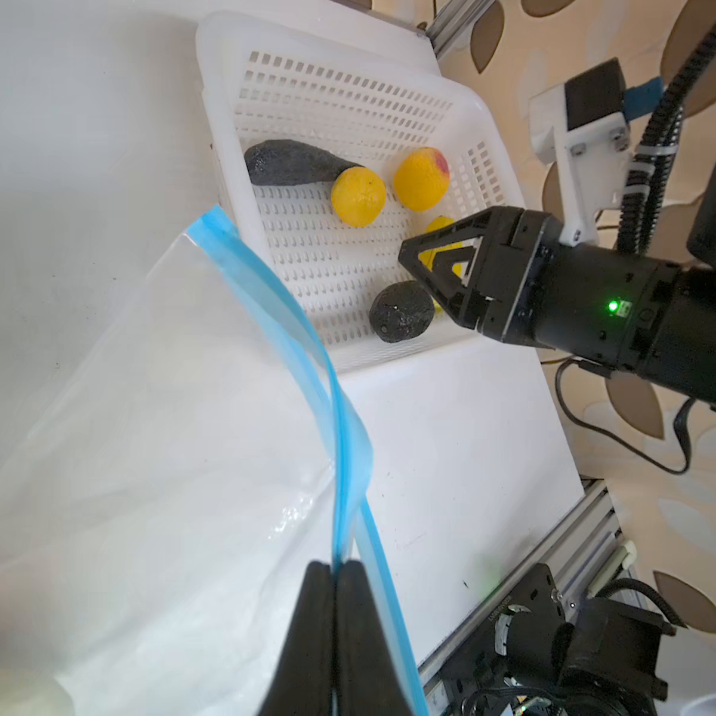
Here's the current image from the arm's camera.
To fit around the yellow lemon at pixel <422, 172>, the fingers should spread 5.9 cm.
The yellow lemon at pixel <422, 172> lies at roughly 44.7 cm from the camera.
